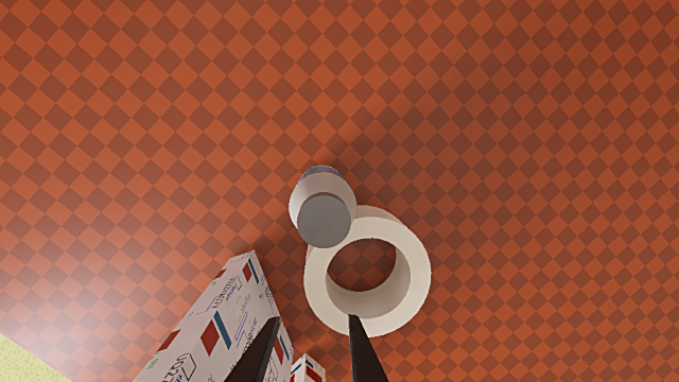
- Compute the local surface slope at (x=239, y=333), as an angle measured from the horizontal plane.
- 90°
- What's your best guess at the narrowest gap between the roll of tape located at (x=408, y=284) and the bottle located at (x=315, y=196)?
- 5 millimetres
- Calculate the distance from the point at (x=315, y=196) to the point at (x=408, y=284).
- 149 millimetres
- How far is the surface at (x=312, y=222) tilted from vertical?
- 90°
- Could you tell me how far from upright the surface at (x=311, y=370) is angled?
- 0°
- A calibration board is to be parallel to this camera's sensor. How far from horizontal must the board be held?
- 10°
